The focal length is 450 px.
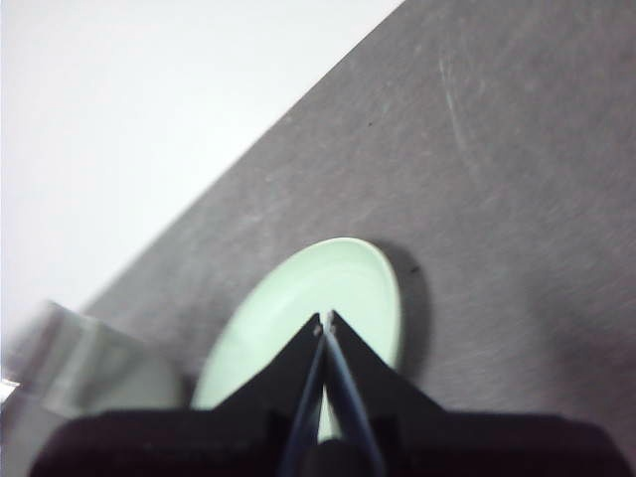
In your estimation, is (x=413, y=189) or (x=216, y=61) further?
(x=216, y=61)

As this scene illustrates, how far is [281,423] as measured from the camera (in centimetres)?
6.6

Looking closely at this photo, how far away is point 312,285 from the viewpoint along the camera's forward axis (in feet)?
1.200

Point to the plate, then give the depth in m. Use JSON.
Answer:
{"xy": [328, 289], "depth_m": 0.350}

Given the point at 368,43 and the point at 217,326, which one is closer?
the point at 217,326

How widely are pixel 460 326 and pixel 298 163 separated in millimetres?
380

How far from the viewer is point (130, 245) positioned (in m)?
0.932

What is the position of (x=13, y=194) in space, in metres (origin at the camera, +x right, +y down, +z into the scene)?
(-0.590, -0.081, 0.848)

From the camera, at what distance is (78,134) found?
78.6cm

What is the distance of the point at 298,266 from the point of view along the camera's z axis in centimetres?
37.5

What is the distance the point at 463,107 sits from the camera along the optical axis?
0.378 m

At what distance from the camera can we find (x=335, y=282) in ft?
1.138

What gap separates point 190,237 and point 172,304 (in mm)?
166

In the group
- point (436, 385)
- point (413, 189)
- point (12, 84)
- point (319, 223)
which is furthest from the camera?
point (12, 84)

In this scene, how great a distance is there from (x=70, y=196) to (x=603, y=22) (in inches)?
34.34

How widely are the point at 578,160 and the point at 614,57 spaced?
0.087 meters

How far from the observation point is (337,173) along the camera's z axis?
482mm

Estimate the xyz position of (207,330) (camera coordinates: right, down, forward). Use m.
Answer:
(-0.127, 0.100, 0.480)
